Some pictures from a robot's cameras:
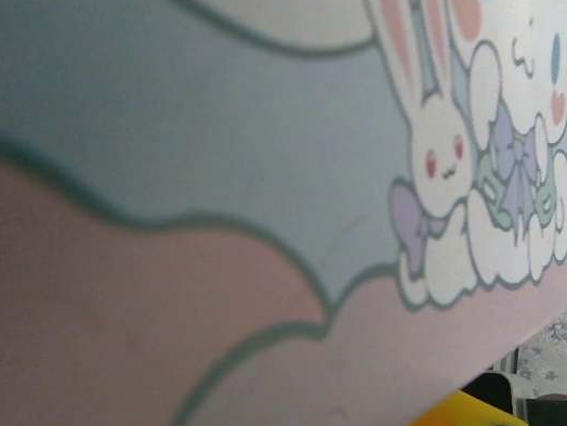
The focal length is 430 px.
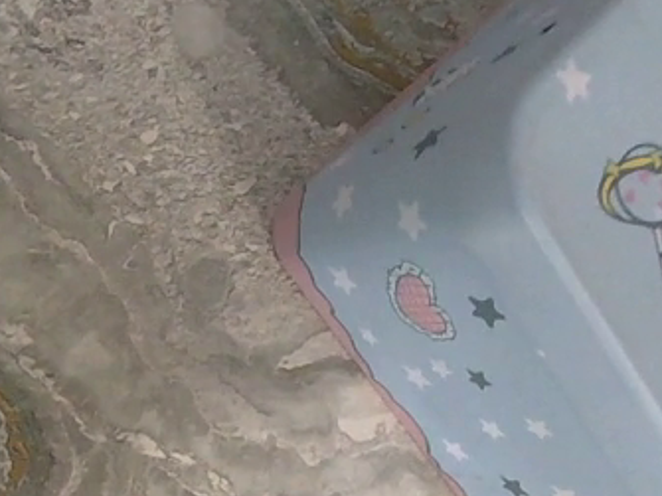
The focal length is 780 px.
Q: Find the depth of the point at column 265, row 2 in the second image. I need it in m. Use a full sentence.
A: From the lens, the point at column 265, row 2 in the second image is about 0.178m away.
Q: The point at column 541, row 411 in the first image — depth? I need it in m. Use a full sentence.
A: From the lens, the point at column 541, row 411 in the first image is about 0.157m away.
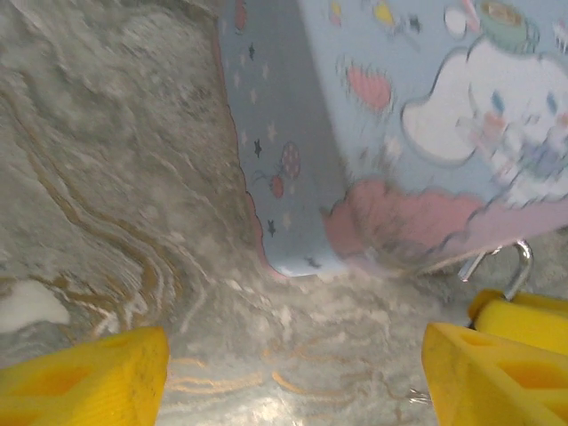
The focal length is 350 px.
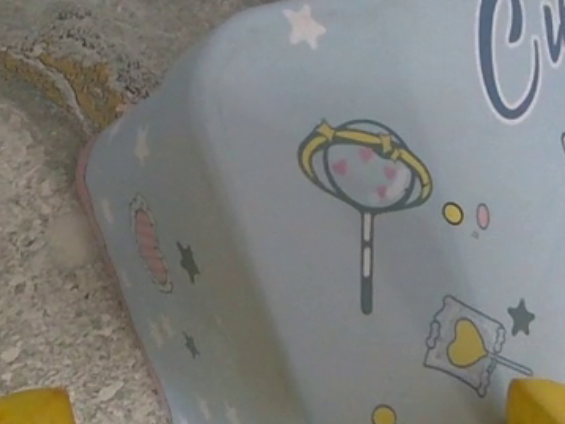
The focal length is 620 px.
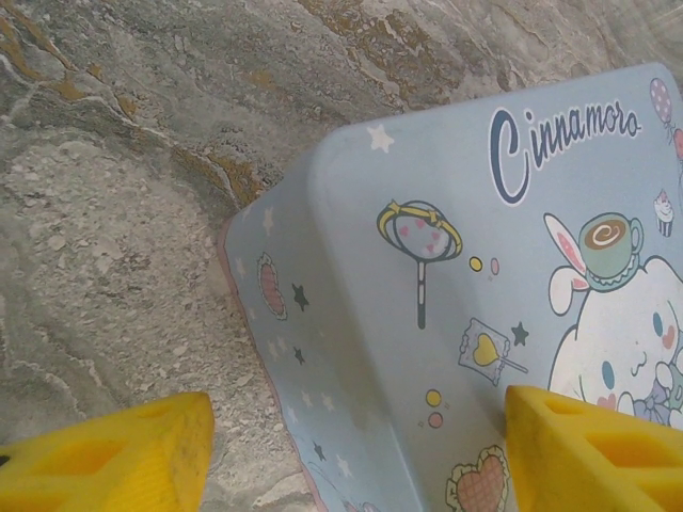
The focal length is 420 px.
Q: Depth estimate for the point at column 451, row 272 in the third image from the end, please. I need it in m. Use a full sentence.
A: The z-distance from the camera to the point at column 451, row 272 in the third image from the end is 0.226m.
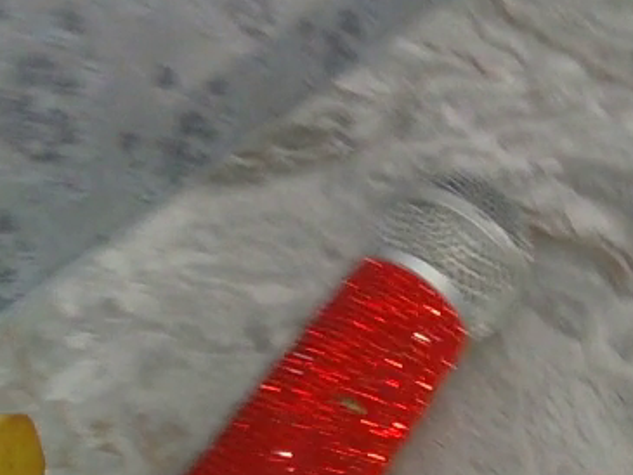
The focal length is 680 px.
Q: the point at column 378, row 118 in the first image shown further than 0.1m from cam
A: no
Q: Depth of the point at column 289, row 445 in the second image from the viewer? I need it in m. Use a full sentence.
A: In camera coordinates, the point at column 289, row 445 in the second image has a depth of 0.166m.
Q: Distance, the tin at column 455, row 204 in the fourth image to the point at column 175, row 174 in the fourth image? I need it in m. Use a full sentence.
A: Going straight from the tin at column 455, row 204 in the fourth image to the point at column 175, row 174 in the fourth image covers 0.040m.
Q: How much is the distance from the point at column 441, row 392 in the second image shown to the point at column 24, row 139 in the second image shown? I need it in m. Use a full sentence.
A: The direct distance between the point at column 441, row 392 in the second image shown and the point at column 24, row 139 in the second image shown works out to 0.095m.
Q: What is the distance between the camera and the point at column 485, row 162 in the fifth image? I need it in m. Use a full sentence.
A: Looking through the camera, the point at column 485, row 162 in the fifth image is about 0.097m away.
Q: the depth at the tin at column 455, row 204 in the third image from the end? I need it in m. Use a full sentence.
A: Measured from the camera, the tin at column 455, row 204 in the third image from the end is 0.089m away.
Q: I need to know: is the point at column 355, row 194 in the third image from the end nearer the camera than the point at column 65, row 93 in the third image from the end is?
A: yes
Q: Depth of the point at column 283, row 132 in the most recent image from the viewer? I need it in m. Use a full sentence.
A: The depth of the point at column 283, row 132 in the most recent image is 0.296m.
